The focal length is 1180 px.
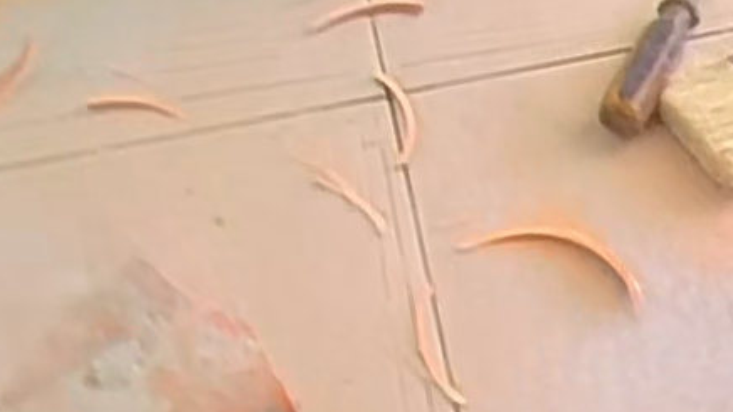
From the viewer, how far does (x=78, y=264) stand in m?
0.618

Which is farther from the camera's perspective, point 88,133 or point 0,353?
point 88,133

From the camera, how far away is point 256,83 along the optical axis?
0.669m

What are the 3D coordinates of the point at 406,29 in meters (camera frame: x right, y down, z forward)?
(0.024, -0.103, 0.695)

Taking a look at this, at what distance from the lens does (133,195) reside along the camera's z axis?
0.641m

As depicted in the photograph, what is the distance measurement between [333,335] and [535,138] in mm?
159

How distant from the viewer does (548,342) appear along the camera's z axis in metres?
0.565

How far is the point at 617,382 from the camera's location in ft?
1.787

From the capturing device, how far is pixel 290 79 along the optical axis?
0.670m

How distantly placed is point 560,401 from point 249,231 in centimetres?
19.0

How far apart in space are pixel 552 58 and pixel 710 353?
0.206 metres

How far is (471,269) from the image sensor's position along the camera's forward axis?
59.4 centimetres

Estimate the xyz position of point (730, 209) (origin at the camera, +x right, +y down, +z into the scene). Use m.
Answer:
(0.190, 0.001, 0.601)

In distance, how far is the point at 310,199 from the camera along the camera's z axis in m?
0.632

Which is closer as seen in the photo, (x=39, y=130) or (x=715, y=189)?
(x=715, y=189)

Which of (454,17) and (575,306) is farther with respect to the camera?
(454,17)

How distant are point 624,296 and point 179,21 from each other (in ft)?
1.011

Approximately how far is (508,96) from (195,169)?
176mm

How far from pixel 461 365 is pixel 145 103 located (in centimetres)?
24.6

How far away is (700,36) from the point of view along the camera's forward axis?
2.183 feet

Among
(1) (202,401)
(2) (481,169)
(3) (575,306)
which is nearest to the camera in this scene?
(1) (202,401)

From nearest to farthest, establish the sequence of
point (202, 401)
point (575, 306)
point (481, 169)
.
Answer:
point (202, 401)
point (575, 306)
point (481, 169)

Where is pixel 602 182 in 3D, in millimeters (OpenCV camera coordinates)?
(125, -13, 618)
